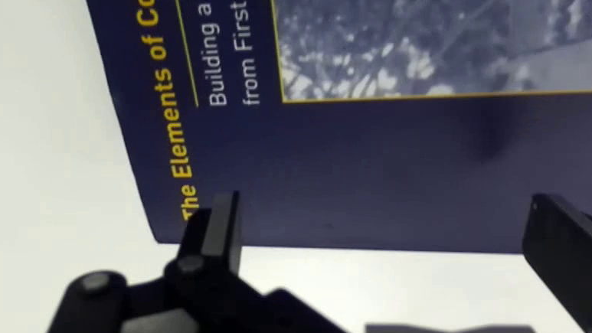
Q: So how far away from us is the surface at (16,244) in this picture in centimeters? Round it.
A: 32 cm
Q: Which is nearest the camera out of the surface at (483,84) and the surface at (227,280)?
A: the surface at (227,280)
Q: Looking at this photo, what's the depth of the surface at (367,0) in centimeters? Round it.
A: 16 cm
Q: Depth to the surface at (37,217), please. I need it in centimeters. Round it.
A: 30 cm
